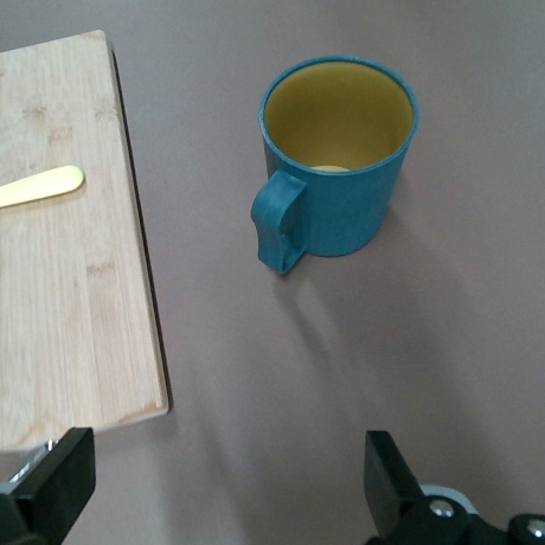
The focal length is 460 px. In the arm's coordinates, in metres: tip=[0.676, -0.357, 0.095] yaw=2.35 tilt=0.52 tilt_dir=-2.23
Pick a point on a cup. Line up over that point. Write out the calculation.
Cup: at (337, 113)
Spot straight below the gripper: (258, 451)
Error right in the image ≈ 0.058 m
Error up in the image ≈ 0.196 m
Image right, in the arm's axes = (cos(yaw), sin(yaw)) = (cos(2.35), sin(2.35)) = (-0.703, 0.711)
Image up, in the arm's axes = (-sin(yaw), cos(yaw)) = (-0.711, -0.703)
Move = error right · image right + error up · image up = 0.058 · (-0.703, 0.711) + 0.196 · (-0.711, -0.703) = (-0.180, -0.097) m
New position = tip + move = (0.676, -0.357) + (-0.180, -0.097) = (0.496, -0.454) m
Distance to move = √((-0.180)² + (-0.097)²) = 0.204 m
Lined up before moving (within 0.02 m)? 0.204 ≥ 0.02, so no
